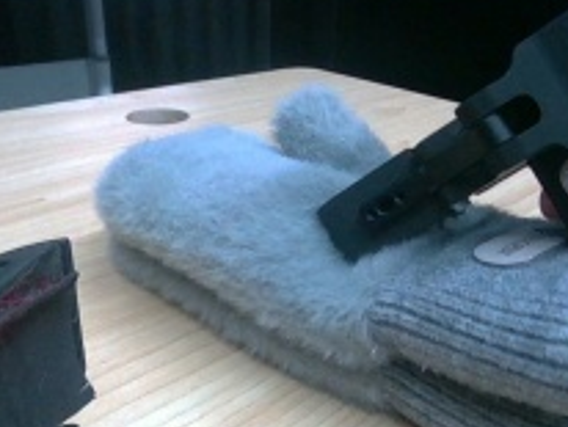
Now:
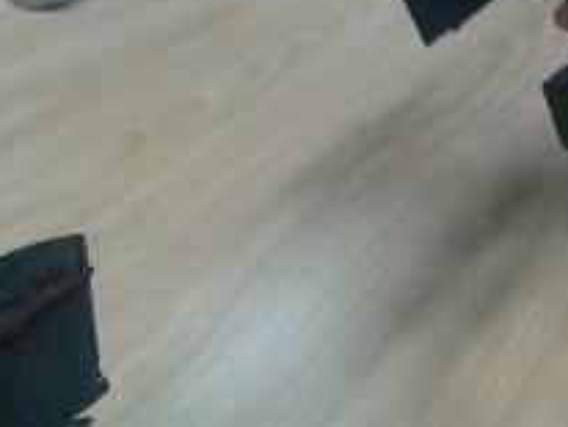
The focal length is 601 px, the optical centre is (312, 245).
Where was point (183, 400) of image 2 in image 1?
[222, 379]
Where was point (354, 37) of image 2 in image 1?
hidden
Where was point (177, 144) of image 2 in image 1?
hidden
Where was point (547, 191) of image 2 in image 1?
out of view
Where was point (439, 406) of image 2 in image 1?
hidden
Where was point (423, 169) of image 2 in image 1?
hidden
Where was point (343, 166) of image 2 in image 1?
hidden
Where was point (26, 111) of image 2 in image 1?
hidden
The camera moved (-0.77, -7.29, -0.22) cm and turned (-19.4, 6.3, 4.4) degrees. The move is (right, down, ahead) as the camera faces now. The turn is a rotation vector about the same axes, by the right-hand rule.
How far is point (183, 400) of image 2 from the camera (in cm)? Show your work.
Match in image 1: (222, 379)
Lens distortion: small
With the camera's turn undone = (222, 379) rotated by (19.4, -6.3, -4.4) degrees = (158, 183)
Parallax in y = 183 − 400 = -217 px
Pixels from centre = 183 − 245 = -62 px
Depth = (focal length × move down − pixels from centre × move ahead) ÷ parallax = (601 × (-7.29) − (-62) × (-0.22)) ÷ (-217) = (-4381.29 − 13.64) ÷ (-217) = -4394.93 ÷ (-217) = 20.3 cm
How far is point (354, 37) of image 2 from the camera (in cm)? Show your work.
Match in image 1: hidden, so can't triangulate
Depth by eye ≈ 38.6 cm
